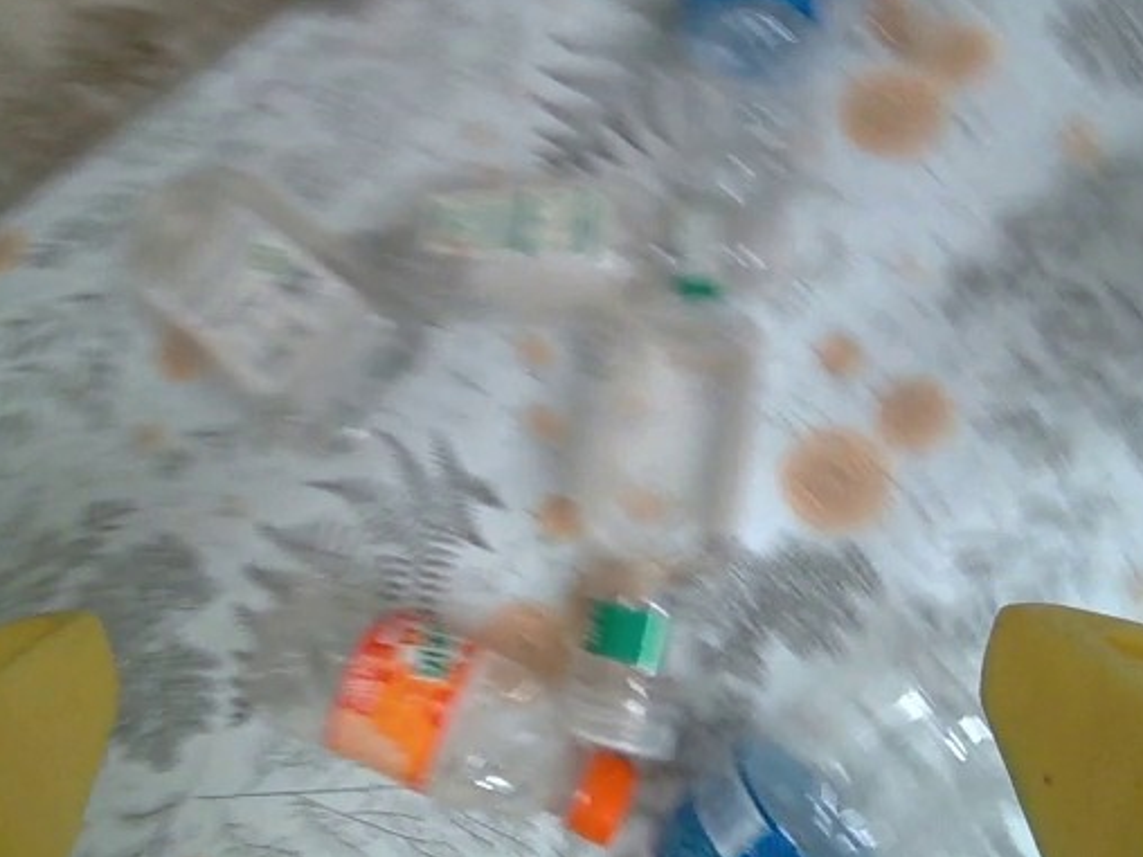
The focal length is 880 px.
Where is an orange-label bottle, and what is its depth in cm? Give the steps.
Location: (399, 689)
Endpoints: (344, 672), (449, 714)
Size in the image = √((449 − 344)² + (714 − 672)²) = 113 px
Physical size ≈ 4.2 cm
Depth = focal length × physical size / size in the image = 880 × 4.2 / 113 = 32.7 cm
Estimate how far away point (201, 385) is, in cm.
45.2
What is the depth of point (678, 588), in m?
0.358
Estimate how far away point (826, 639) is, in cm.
33.7
